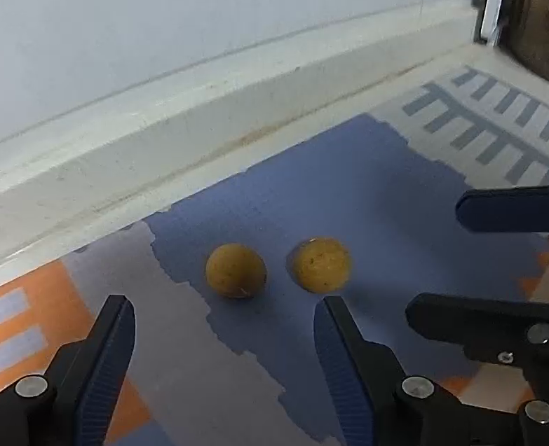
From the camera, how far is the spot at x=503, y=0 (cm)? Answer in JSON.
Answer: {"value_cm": 41.5}
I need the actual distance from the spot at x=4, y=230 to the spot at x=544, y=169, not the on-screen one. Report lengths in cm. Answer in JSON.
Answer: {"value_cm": 36.9}
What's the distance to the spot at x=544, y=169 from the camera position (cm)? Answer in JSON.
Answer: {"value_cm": 28.6}
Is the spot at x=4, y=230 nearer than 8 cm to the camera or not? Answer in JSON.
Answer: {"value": false}
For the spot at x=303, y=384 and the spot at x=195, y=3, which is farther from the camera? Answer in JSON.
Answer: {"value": "spot at x=195, y=3"}
